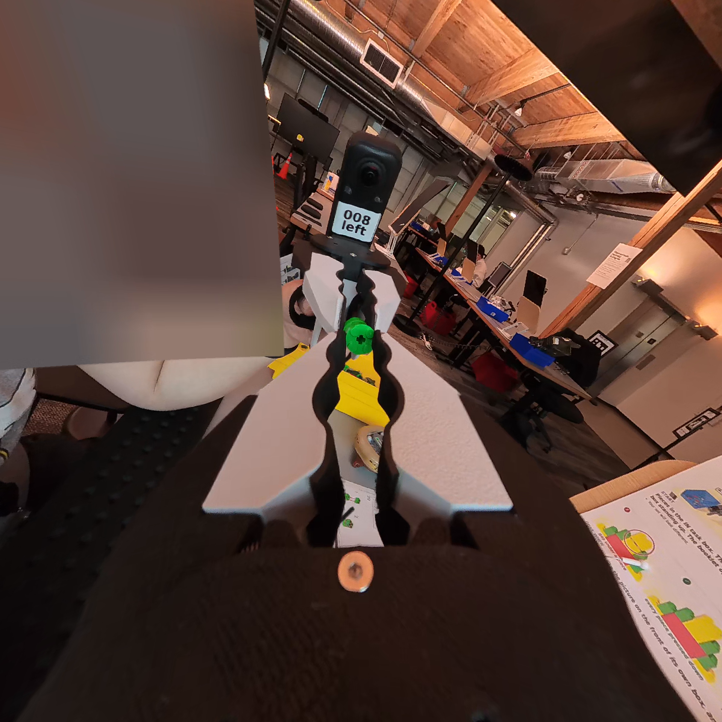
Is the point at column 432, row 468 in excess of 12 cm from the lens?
No
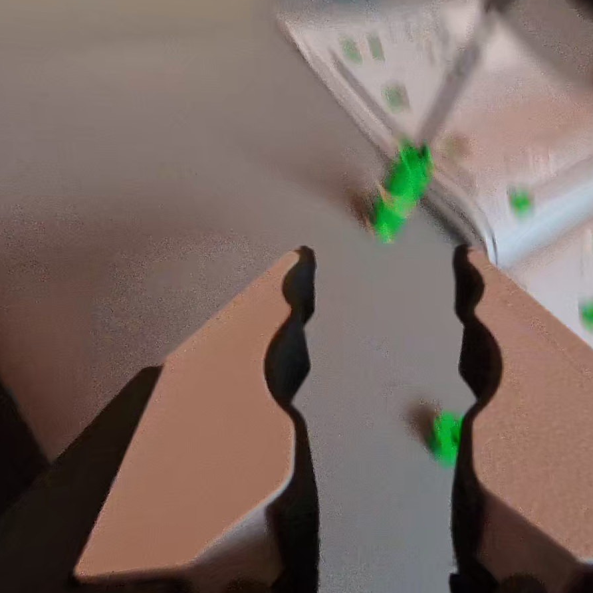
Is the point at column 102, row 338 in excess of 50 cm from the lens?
No
